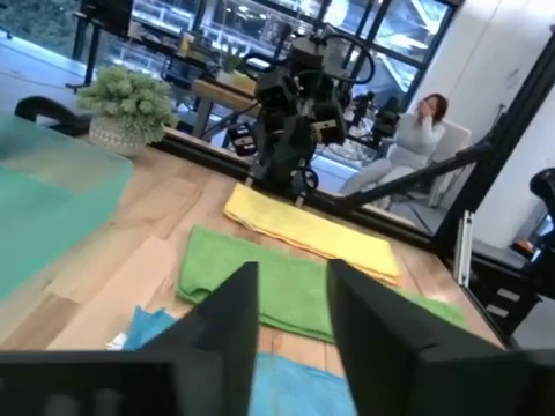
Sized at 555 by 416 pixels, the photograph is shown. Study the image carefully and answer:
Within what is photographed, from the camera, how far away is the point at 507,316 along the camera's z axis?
793mm

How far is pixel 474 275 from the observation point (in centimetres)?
78.8

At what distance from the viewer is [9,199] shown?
1.290 ft

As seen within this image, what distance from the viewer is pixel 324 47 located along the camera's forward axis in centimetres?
58.4

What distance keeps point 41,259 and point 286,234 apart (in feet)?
1.07

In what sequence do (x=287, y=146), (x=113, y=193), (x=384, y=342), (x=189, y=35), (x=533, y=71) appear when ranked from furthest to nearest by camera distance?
(x=189, y=35)
(x=533, y=71)
(x=287, y=146)
(x=113, y=193)
(x=384, y=342)

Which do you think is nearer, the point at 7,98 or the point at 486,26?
the point at 7,98

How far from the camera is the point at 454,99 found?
3.88 m

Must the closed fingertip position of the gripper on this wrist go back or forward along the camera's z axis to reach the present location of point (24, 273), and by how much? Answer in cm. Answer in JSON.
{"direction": "forward", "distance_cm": 17.3}

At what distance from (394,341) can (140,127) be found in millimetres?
589

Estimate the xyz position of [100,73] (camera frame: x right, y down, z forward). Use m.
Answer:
(-0.273, -0.207, 0.559)

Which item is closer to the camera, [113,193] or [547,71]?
[113,193]

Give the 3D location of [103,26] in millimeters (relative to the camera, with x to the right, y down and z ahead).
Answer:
(-1623, -1697, 3386)

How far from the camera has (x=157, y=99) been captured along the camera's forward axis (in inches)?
22.78

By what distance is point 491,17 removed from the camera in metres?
3.62

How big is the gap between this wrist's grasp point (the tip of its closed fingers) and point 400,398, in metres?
0.05

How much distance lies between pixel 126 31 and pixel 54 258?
3726mm

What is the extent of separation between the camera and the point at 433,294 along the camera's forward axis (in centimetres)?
58.1

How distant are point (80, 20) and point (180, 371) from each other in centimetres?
439.2

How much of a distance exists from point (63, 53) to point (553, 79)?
165.35 inches

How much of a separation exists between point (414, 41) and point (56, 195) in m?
4.10

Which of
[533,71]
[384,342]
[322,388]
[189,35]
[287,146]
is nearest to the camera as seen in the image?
[384,342]

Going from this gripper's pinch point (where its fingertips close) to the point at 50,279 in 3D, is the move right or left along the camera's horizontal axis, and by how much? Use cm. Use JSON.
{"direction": "left", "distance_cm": 18.9}

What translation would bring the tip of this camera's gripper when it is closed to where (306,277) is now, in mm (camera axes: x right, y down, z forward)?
(31, 63, 339)

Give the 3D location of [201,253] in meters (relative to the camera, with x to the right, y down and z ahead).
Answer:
(-0.083, 0.050, 0.405)

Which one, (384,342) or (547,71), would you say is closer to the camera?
(384,342)

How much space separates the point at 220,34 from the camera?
3.62 metres
